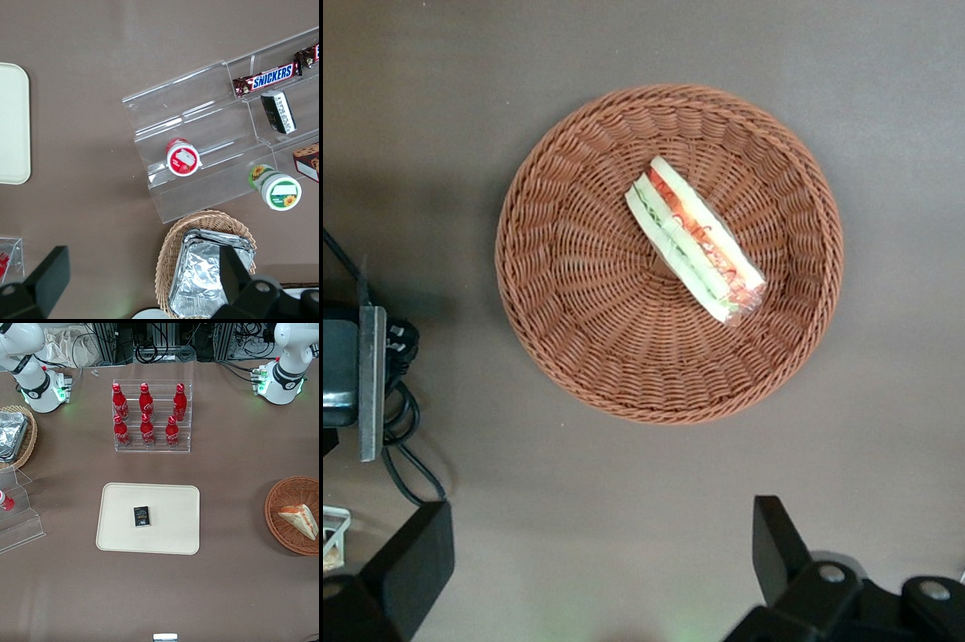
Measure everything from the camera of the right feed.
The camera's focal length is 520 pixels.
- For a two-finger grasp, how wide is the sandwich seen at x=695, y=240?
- 5.1 centimeters
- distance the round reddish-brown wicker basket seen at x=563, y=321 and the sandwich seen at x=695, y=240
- 17.1 centimeters
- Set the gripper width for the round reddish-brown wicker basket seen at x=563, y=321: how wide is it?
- 29.1 centimeters
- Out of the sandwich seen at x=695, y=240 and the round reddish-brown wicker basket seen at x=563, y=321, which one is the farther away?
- the round reddish-brown wicker basket
